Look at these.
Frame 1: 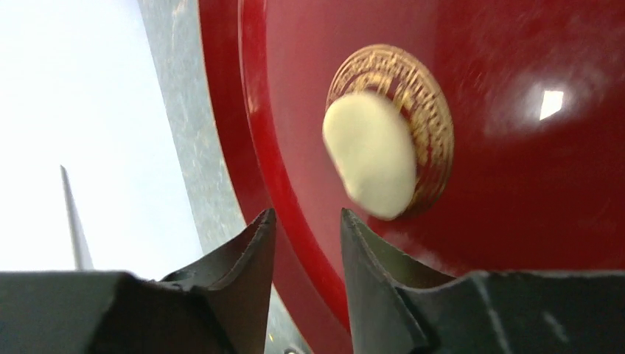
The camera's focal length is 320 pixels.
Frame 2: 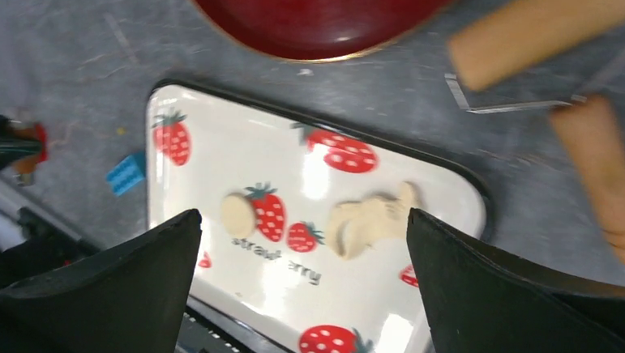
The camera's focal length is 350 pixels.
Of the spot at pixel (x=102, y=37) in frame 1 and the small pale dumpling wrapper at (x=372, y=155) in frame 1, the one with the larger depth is the spot at pixel (x=102, y=37) in frame 1.
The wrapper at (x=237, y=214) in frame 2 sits 15 in from the camera.
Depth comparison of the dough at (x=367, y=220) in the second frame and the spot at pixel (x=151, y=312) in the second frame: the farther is the dough at (x=367, y=220) in the second frame.
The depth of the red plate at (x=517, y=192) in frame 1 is 4 in.
